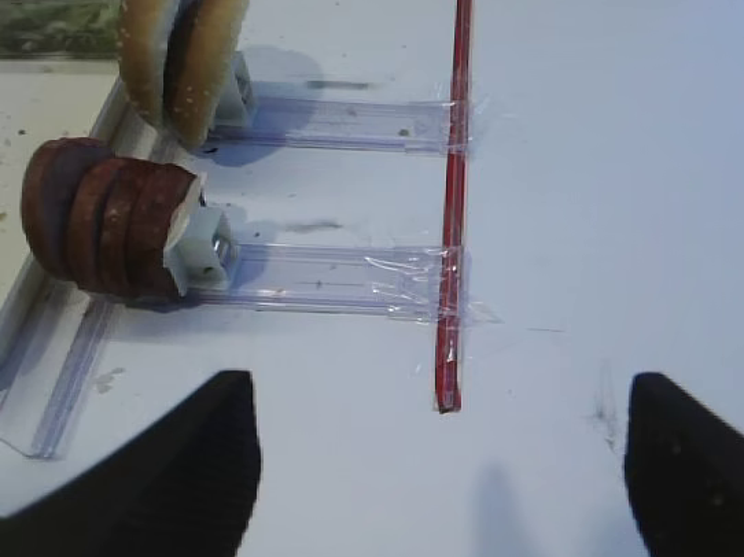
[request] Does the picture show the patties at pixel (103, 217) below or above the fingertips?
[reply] Above.
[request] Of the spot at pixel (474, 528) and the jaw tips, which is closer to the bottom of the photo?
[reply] The spot at pixel (474, 528).
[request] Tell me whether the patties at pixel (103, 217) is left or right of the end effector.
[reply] Left.
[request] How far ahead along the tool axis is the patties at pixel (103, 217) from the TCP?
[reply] 0.170 meters.
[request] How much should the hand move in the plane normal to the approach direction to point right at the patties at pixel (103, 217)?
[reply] Left 0.142 meters / down 0.023 meters.
